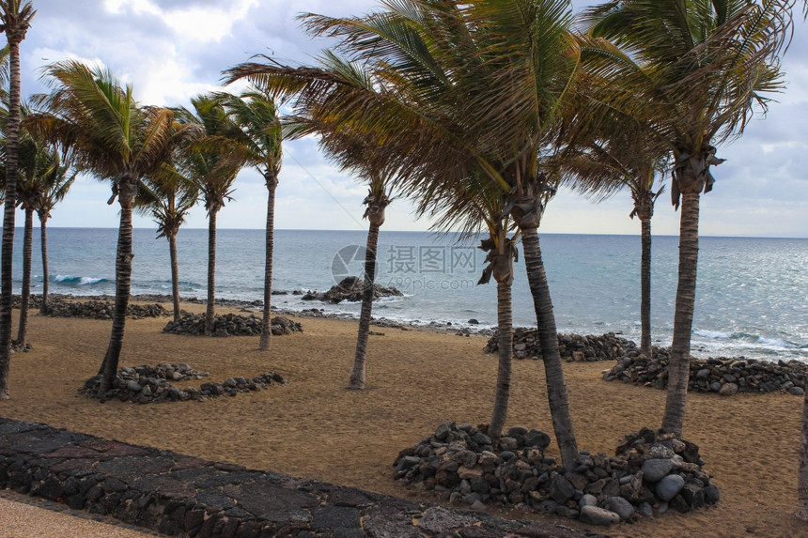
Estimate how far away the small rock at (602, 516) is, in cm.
536.3
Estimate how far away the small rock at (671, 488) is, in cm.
570.7
